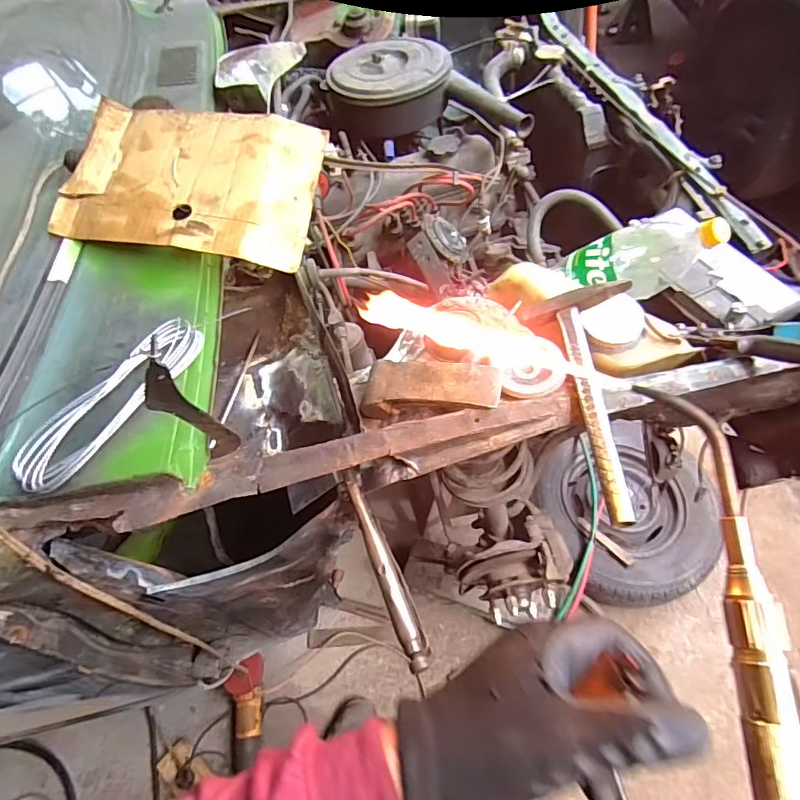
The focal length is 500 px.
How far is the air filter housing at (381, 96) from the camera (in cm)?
101.4
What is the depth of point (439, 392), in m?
0.534
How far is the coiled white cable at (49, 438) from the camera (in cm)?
49.2
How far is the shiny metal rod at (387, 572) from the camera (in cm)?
47.2
